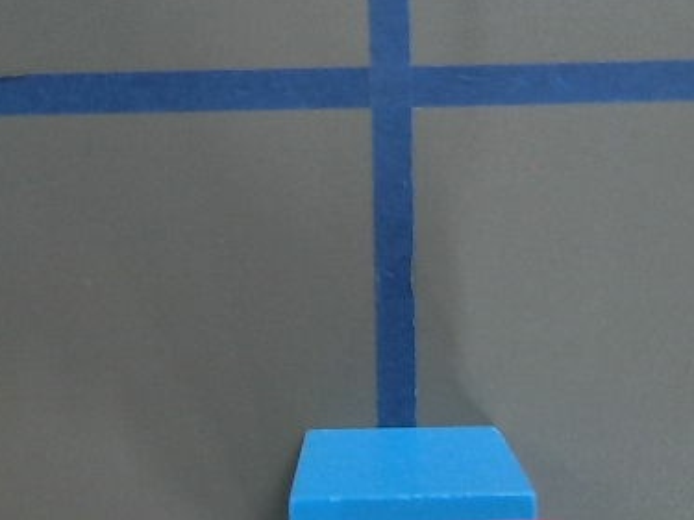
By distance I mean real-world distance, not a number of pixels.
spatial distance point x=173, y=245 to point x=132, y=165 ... 22 mm.
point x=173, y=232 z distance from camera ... 215 mm.
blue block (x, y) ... x=413, y=476
